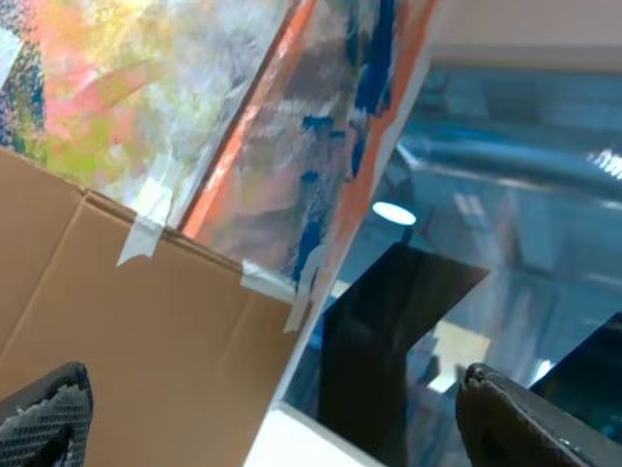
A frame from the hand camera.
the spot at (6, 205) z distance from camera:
0.438 m
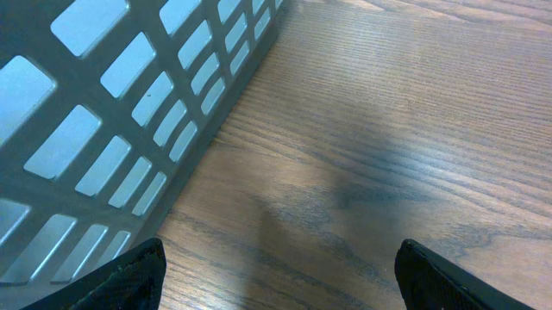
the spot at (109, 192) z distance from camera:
0.130 m
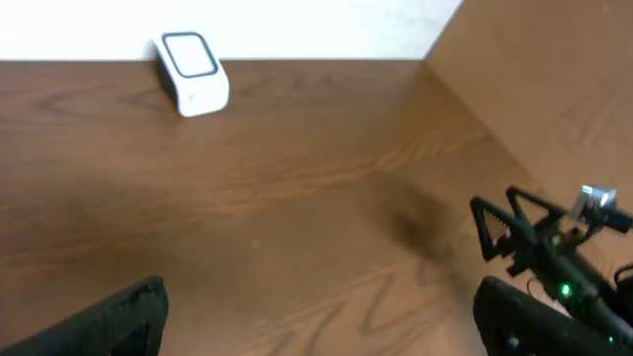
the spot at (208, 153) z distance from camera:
0.513 m
